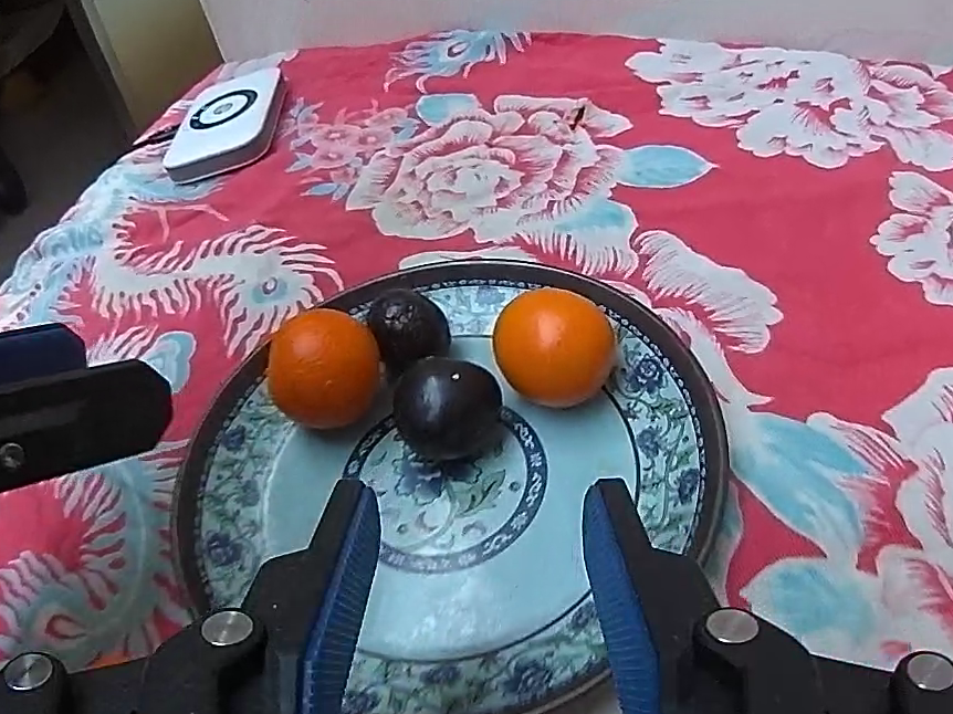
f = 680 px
Q1. How wide do my fingers need to spread to hold the small dark fruit at pixel (449,401) (cm)? Reply in plain English.
A1. Something like 2.8 centimeters.

Q2. How wide do my fingers need to spread to hold the small orange at pixel (553,342) (cm)? Reply in plain English.
A2. Something like 3.3 centimeters.

